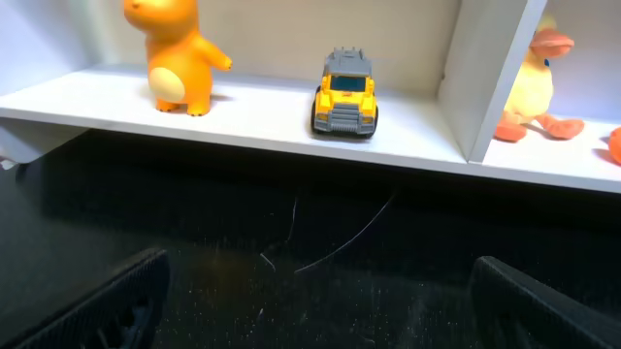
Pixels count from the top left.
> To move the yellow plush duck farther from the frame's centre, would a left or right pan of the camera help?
left
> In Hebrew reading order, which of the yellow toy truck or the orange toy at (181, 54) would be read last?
the orange toy
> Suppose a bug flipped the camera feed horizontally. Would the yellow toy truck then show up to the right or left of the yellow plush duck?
right
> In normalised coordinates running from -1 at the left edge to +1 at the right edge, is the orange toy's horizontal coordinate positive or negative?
negative
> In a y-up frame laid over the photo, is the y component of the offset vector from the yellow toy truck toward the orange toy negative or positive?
positive
